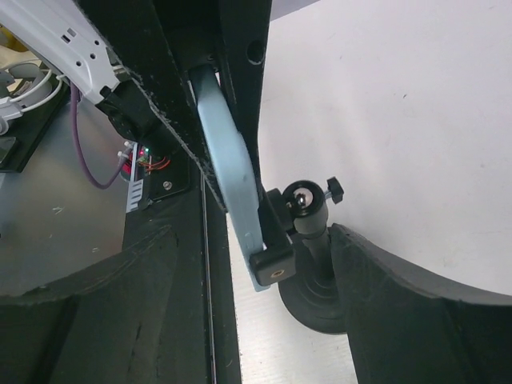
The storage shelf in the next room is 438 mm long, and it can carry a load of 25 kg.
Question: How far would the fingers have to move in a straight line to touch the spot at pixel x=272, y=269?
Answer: 2.7 centimetres

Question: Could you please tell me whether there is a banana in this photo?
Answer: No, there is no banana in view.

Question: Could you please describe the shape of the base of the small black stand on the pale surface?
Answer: The base of the stand is round, like a disc.

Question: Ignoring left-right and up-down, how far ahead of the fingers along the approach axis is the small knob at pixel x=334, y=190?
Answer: 5.4 centimetres

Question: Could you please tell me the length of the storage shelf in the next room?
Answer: The storage shelf in the next room is 438 mm long.

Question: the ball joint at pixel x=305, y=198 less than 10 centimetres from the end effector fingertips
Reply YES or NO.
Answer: YES

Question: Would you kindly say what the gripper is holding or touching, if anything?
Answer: The gripper's dark fingers at the bottom edge don't appear to be holding anything, though it's hard to be certain whether they touch something.

